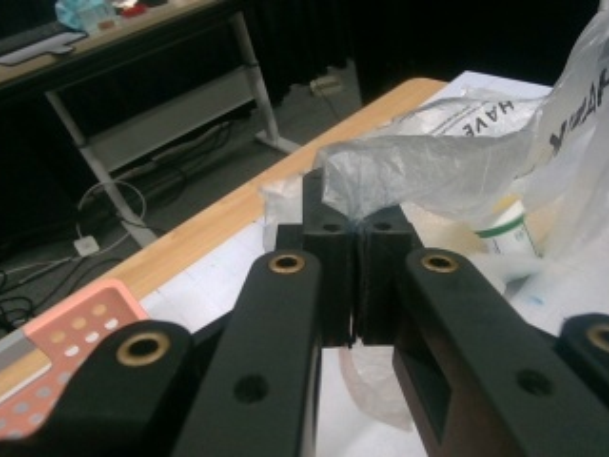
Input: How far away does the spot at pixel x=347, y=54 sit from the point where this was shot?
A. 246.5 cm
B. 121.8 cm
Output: A. 246.5 cm
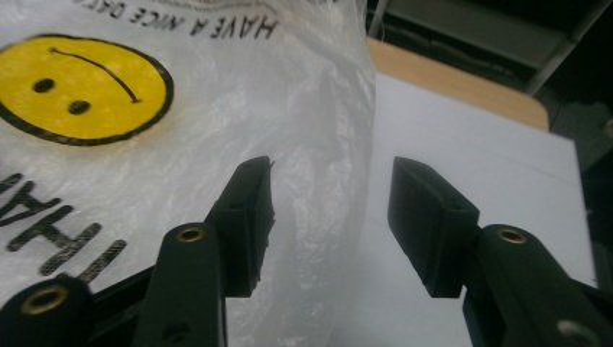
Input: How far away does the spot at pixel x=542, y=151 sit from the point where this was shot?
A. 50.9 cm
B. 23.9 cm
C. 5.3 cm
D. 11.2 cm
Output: B. 23.9 cm
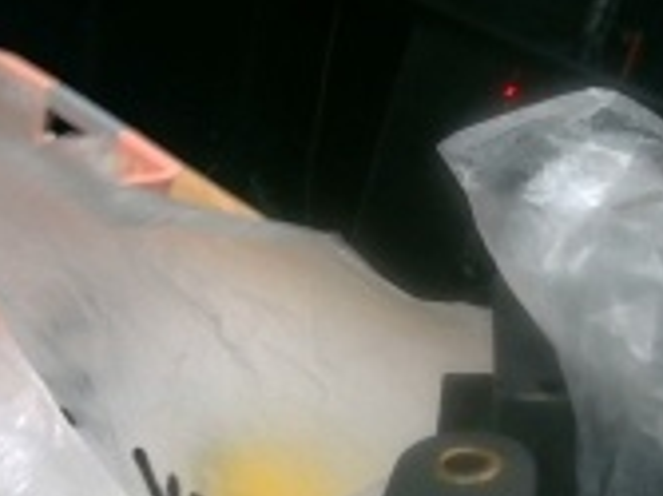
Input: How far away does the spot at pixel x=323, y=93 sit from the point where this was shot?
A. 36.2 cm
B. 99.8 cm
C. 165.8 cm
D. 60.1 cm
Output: C. 165.8 cm
